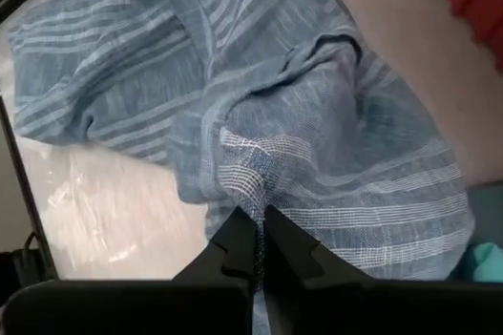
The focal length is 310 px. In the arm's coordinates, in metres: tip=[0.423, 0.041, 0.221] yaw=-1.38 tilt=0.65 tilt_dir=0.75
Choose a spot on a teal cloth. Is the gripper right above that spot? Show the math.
Teal cloth: pixel (501, 267)
Where the gripper would land: (316, 219)
Error right in the picture: about 0.116 m
Error up in the picture: about -0.030 m
Picture right, in the arm's axes = (cos(yaw), sin(yaw)) = (cos(-1.38), sin(-1.38)) = (0.190, -0.982)
Picture up, in the arm's axes = (-sin(yaw), cos(yaw)) = (0.982, 0.190)
Move = error right * picture right + error up * picture up = 0.116 * (0.190, -0.982) + (-0.030) * (0.982, 0.190) = (-0.007, -0.120) m
Goal = tip + move = (0.423, 0.041) + (-0.007, -0.120) = (0.416, -0.079) m
Length of the move = sqrt((-0.007)^2 + (-0.120)^2) = 0.120 m
Lined up (within 0.02 m)? 0.120 >= 0.02, so no
